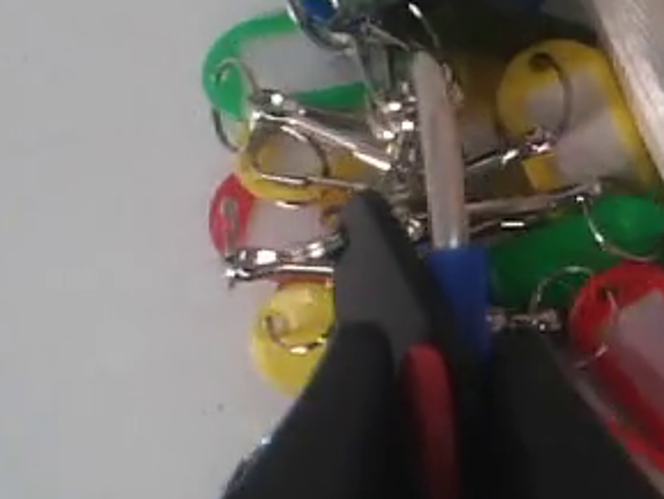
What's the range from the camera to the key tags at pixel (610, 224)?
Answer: 0.205 m or so.
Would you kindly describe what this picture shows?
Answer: A black gripper with a red part is reaching into a pile of green, yellow and red tags with metal rings and clips on a pale surface.
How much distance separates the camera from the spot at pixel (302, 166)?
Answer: Around 0.210 m.
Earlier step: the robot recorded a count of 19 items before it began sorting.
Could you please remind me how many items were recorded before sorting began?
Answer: 19 items
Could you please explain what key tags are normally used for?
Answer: They are normally used to label keys so they can be told apart.
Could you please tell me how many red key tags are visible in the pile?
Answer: There are two red key tags visible.
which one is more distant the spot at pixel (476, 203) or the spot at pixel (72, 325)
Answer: The spot at pixel (72, 325), I'd say.
